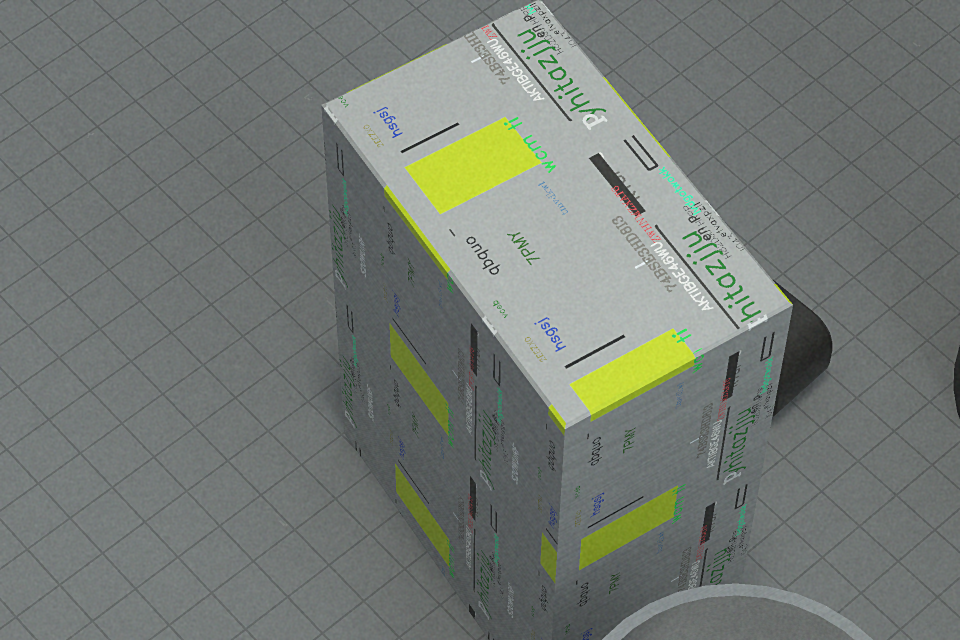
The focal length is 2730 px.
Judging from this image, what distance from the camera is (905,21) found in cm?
83.6

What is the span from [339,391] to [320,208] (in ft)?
0.207

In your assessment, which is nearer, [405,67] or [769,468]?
[405,67]

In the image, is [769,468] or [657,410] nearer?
[657,410]

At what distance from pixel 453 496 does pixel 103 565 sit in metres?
0.108

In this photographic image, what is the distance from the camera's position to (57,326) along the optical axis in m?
0.774

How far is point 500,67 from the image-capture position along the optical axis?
0.635 m

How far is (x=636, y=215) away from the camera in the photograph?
61.2 cm

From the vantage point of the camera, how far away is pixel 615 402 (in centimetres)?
58.6

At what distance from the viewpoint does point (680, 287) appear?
0.601 meters

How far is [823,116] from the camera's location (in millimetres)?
816

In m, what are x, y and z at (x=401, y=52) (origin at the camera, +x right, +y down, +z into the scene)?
(-0.024, -0.081, 0.828)

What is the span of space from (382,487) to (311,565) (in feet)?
0.098

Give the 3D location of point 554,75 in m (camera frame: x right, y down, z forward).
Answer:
(0.017, -0.057, 0.633)

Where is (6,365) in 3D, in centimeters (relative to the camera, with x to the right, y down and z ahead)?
(-13.3, 1.3, 76.6)

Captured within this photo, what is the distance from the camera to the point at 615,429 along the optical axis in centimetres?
59.7

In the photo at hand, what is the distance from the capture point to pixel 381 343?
678 millimetres

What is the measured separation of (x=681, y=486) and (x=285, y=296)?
0.179 metres

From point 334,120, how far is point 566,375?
87 millimetres

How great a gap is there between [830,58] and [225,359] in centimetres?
20.9

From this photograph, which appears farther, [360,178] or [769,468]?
[769,468]
